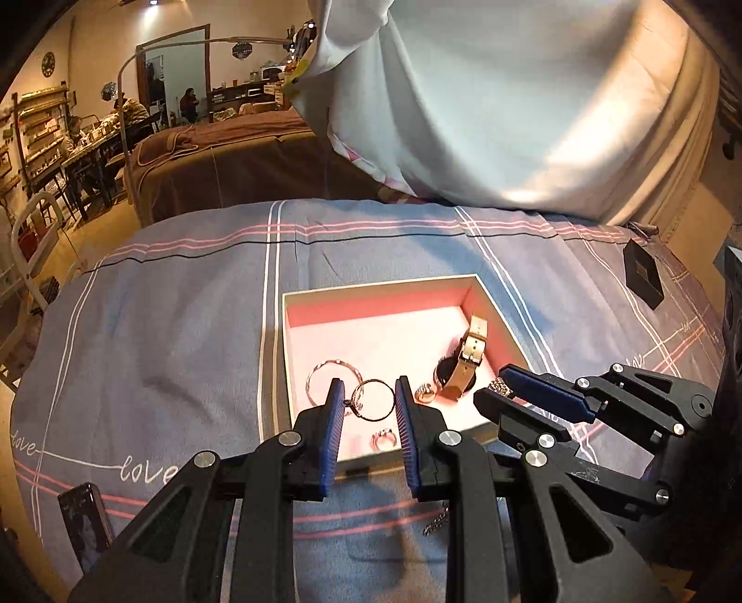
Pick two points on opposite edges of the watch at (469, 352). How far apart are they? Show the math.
Actual size ≈ 7.6 cm
Edges: (450, 399), (483, 319)
Size in the image = √((483 - 450)² + (399 - 319)²) = 87 px
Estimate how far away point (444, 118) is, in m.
0.382
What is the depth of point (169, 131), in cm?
77.7
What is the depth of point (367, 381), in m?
0.248
